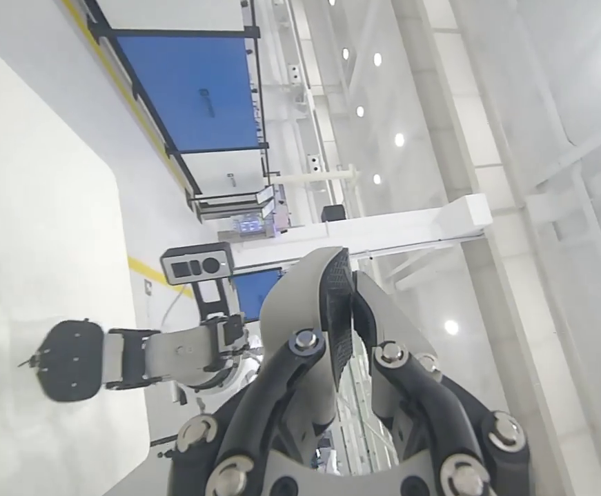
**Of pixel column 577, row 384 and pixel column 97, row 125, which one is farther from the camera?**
Pixel column 577, row 384

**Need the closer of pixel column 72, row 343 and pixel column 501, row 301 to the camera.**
Pixel column 72, row 343

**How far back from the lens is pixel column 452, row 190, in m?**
3.45m

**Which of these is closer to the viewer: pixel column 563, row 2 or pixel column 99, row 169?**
Pixel column 99, row 169

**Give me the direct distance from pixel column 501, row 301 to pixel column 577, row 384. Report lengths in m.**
0.98m

